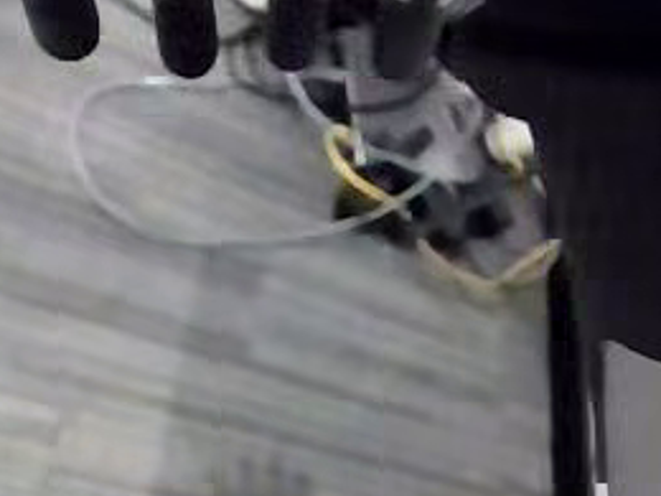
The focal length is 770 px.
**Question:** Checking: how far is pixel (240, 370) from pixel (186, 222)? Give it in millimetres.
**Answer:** Best guess: 155 millimetres.

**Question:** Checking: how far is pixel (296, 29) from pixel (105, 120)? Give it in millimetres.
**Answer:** Best guess: 602 millimetres.

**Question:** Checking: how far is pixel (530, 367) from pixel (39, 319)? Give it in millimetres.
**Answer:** Best guess: 635 millimetres.

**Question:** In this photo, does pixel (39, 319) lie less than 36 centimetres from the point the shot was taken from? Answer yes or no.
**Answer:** no

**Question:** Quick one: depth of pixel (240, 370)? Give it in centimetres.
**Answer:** That's 75.1 centimetres.

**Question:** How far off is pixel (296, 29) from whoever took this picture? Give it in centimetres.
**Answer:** Looks like 17.9 centimetres.

